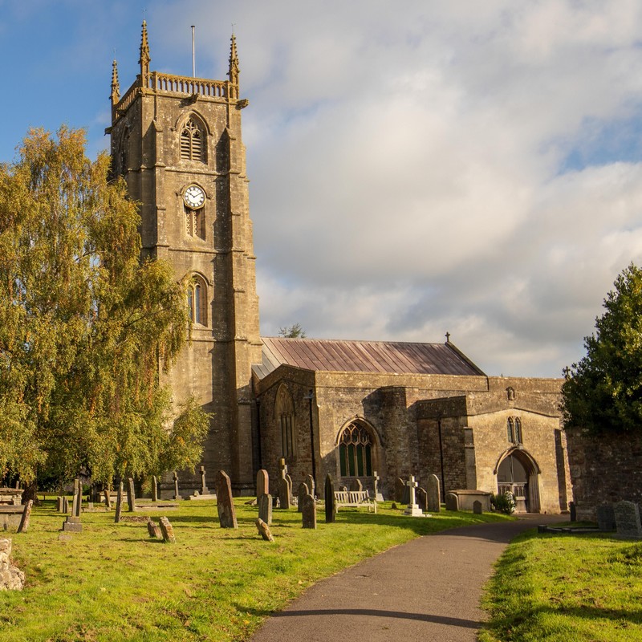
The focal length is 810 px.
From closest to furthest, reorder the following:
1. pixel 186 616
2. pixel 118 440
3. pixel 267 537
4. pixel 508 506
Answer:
pixel 186 616 < pixel 267 537 < pixel 118 440 < pixel 508 506

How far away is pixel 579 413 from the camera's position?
22.8 m

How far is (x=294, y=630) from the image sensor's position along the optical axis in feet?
33.2

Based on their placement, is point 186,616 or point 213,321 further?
point 213,321

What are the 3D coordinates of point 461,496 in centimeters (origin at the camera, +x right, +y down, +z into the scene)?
(529, 658, 3030)

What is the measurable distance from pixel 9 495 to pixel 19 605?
58.6 ft

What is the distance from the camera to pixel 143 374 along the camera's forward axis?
23328 mm

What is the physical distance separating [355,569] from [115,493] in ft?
60.3

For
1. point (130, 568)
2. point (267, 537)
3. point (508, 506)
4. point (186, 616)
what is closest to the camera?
point (186, 616)

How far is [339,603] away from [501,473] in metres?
36.2

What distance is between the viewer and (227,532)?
61.9 ft

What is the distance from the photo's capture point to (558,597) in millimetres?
11352

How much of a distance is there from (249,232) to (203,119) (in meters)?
6.47

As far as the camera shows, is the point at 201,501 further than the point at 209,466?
No

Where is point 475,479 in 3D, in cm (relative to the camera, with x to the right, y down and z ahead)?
(616, 632, 3219)

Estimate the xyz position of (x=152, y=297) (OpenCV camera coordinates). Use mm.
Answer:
(-4938, -692, 23594)

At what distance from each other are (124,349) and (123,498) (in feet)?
36.4

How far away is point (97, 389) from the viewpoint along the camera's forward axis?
21.2 metres

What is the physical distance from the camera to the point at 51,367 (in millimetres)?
20844

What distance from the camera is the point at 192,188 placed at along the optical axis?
137 feet

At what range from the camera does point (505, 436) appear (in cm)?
3372

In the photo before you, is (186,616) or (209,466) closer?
(186,616)

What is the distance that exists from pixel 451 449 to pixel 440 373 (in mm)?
10935
